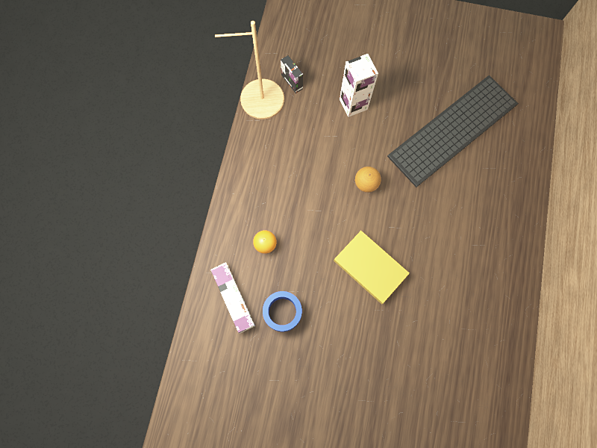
estimated depth of the box at column 292, row 74: 146 centimeters
Distance (the keyboard at column 452, row 131, pixel column 357, row 265): 52 centimeters
the keyboard at column 452, row 131 distance to camera: 149 centimeters
range delta pixel column 23, row 234 minus pixel column 258, row 243: 80 centimeters
